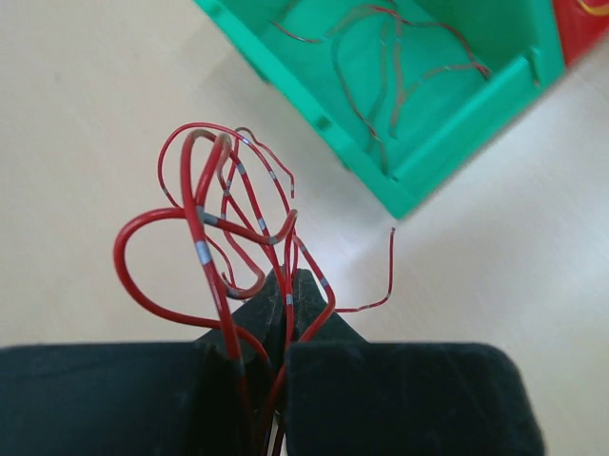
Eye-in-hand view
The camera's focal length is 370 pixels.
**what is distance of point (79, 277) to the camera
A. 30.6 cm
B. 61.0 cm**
A

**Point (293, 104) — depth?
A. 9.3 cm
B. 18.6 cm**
B

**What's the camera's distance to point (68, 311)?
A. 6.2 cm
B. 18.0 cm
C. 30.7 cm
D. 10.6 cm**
C

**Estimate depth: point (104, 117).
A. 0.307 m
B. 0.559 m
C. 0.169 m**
A

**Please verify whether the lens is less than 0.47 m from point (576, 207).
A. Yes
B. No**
A

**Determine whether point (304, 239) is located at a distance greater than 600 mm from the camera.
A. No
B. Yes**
A

